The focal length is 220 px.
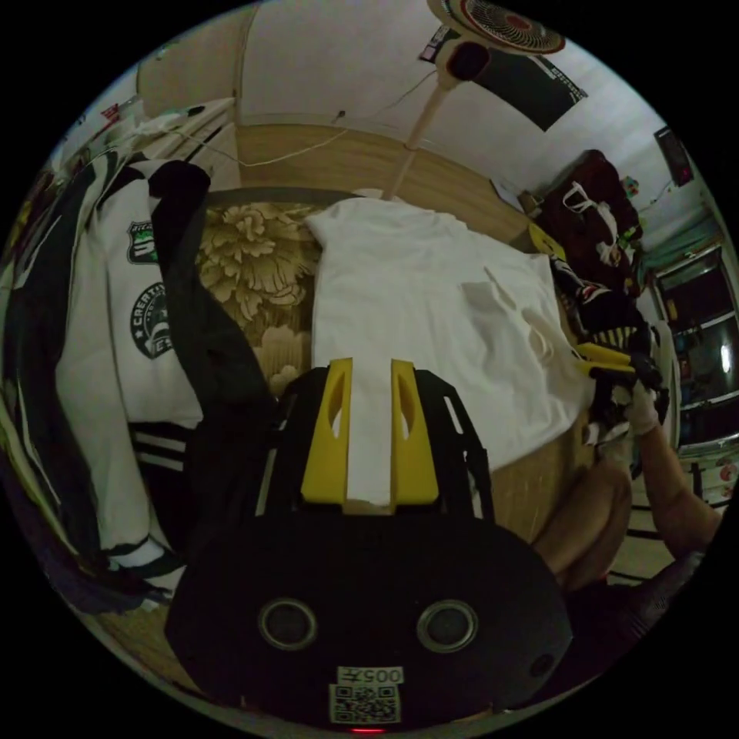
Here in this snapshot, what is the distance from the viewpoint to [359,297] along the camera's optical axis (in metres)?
0.265

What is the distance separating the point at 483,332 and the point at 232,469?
1.329 ft

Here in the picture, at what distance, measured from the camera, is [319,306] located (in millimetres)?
256

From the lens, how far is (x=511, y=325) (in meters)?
0.356

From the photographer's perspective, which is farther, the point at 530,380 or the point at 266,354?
the point at 530,380

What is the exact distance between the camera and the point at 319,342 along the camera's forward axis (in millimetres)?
249

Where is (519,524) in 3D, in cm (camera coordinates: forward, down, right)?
(33.3, 31.9, 31.7)

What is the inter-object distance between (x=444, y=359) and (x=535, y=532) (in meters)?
0.497

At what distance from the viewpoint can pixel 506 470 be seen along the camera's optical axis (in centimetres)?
32.2

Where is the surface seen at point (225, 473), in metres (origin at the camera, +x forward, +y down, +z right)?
(0.177, 0.099, -0.148)

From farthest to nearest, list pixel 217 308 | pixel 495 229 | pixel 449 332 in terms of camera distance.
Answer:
pixel 495 229
pixel 449 332
pixel 217 308

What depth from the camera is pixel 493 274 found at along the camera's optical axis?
36.6 centimetres

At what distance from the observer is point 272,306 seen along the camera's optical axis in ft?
0.847

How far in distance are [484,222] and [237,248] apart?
1681 millimetres

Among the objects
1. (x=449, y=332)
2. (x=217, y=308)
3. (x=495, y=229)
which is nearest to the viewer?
(x=217, y=308)

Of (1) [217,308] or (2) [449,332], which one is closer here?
(1) [217,308]

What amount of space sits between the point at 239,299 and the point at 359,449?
247mm

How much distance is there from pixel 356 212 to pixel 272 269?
0.164 meters

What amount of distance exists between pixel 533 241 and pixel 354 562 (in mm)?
1377

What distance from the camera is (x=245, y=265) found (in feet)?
0.825

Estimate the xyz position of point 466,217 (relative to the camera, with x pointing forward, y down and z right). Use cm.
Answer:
(116.2, -108.0, 64.9)

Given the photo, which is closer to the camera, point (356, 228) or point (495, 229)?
point (356, 228)

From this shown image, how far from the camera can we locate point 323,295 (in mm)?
258
